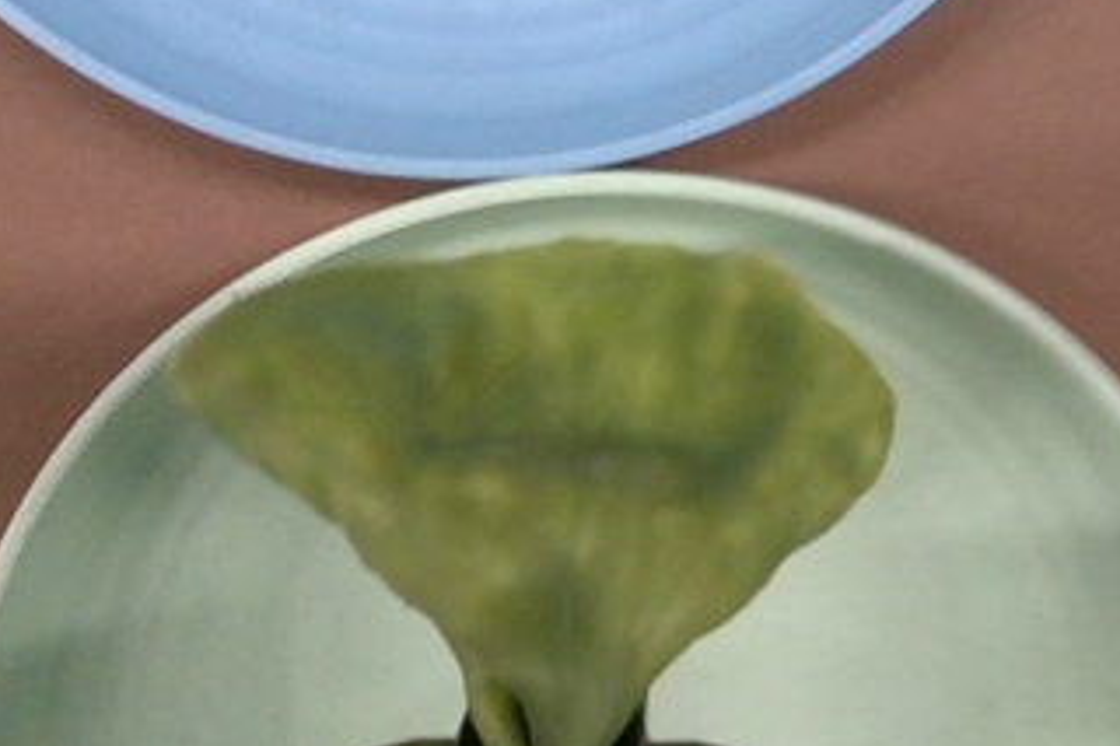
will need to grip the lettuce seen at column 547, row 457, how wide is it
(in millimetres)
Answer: 55mm
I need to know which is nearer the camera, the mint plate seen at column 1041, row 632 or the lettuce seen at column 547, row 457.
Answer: the lettuce
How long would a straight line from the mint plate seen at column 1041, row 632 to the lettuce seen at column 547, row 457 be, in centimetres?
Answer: 10.9cm
